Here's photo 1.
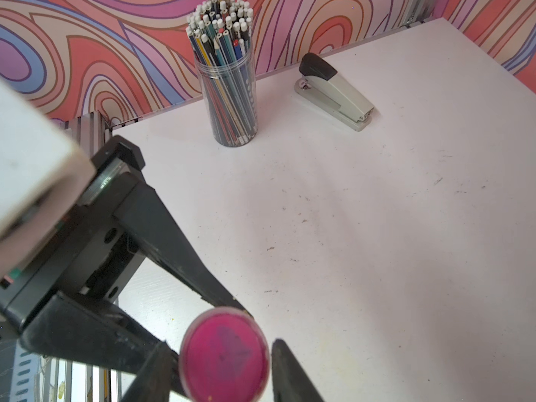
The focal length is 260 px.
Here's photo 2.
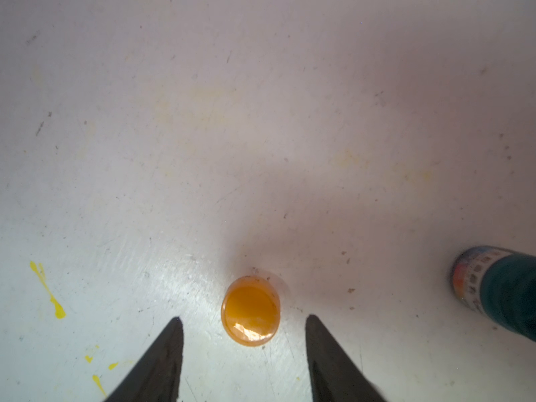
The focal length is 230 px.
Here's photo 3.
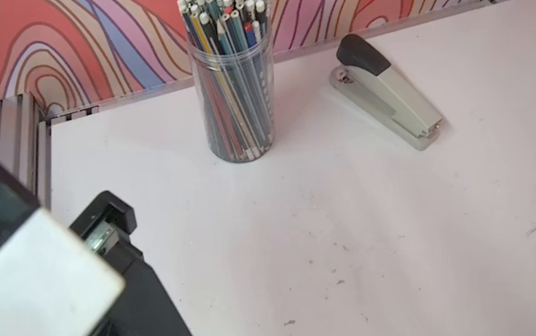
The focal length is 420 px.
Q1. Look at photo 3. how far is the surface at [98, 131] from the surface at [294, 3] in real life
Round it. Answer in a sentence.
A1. The actual distance between the surface at [294, 3] and the surface at [98, 131] is close to 32 centimeters.

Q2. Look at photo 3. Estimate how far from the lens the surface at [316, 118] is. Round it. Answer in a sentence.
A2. From the look of it, the surface at [316, 118] is 54 centimeters from the camera.

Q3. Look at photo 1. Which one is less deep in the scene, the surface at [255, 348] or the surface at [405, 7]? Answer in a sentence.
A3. In the comparison between the surface at [255, 348] and the surface at [405, 7], the closer to the camera is the surface at [255, 348].

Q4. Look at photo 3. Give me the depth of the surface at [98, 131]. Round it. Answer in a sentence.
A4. The z-distance from the camera to the surface at [98, 131] is 54 centimeters.

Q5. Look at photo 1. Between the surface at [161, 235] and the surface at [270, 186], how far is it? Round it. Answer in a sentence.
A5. Going straight from the surface at [270, 186] to the surface at [161, 235] covers 32 centimeters.

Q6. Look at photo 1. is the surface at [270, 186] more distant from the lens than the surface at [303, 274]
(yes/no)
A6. Yes.

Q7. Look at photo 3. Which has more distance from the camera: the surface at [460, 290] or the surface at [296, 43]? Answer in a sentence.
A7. Comparing how far the surface at [296, 43] and the surface at [460, 290] are from the camera, the farther is the surface at [296, 43].

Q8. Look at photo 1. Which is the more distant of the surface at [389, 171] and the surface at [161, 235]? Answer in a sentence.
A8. Between the surface at [161, 235] and the surface at [389, 171], the one that lies farther from the camera is the surface at [389, 171].

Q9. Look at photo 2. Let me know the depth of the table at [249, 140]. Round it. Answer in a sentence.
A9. The range from the camera to the table at [249, 140] is 13 centimeters.

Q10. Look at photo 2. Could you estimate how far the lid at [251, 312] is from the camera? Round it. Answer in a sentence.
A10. From the lens, the lid at [251, 312] is about 12 centimeters away.

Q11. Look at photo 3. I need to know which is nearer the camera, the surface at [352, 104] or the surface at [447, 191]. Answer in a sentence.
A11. Looking at the surface at [352, 104] and the surface at [447, 191], what sits nearer the lens is the surface at [447, 191].

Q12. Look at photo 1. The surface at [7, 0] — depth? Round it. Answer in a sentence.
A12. Along the camera's viewing axis, the surface at [7, 0] is 34 centimeters out.

